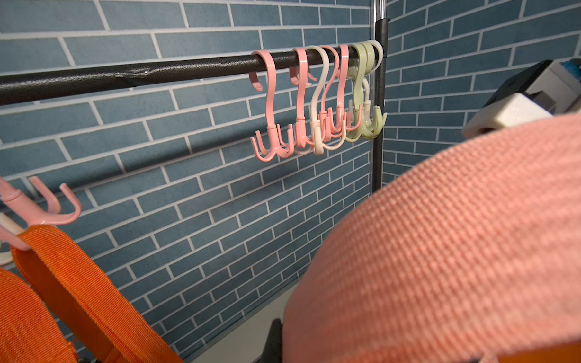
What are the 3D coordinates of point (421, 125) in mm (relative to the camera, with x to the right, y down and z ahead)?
(409, -159, 699)

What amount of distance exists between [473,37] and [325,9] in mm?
364

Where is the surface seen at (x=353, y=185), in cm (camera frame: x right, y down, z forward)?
(23.7, 2.0, 82.6)

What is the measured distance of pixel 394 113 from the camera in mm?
752

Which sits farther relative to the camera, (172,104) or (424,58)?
(424,58)

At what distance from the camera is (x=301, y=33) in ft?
1.857

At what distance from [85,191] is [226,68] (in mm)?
352

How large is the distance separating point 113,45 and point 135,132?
129mm

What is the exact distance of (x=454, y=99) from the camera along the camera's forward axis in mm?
616

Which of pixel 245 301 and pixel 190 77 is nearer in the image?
pixel 190 77

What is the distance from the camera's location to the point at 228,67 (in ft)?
0.752

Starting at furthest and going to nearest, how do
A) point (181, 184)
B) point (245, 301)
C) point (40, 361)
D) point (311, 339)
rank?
point (245, 301) > point (181, 184) > point (40, 361) > point (311, 339)

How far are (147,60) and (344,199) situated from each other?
676 mm

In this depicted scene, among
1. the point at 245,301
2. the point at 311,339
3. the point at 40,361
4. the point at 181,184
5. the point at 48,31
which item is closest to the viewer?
the point at 311,339

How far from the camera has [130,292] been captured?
44.1cm

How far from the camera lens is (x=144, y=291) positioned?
1.498ft

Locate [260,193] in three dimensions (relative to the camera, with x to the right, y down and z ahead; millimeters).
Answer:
(-84, 34, 585)

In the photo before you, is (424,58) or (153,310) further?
(424,58)

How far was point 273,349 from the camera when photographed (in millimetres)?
69

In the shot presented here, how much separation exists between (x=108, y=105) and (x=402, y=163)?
0.816m

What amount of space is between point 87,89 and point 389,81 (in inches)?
30.69

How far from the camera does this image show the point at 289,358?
0.209ft

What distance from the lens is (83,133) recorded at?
0.361m
